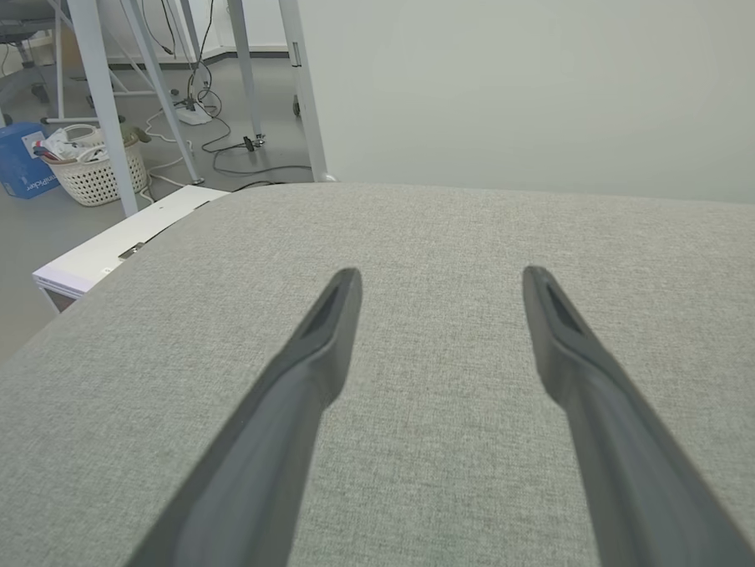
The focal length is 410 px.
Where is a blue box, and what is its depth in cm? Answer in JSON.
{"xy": [17, 162], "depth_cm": 113.2}
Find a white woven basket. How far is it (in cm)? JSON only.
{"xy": [96, 170], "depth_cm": 108.7}
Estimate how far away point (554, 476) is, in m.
0.173
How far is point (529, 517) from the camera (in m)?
0.161
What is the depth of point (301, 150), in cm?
147.1
